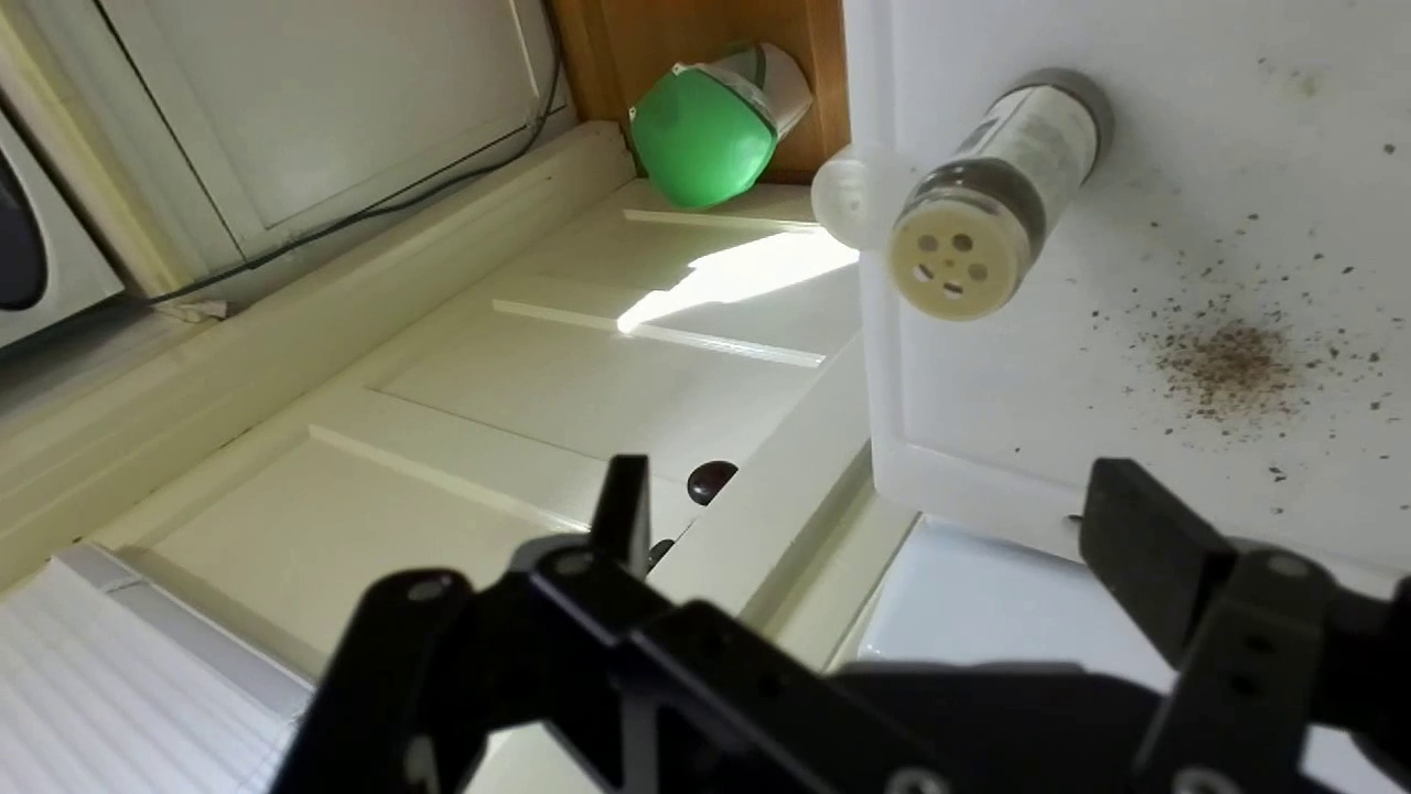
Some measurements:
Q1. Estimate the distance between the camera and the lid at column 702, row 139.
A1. Approximately 1.36 meters.

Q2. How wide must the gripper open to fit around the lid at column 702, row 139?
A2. Something like 0.23 meters.

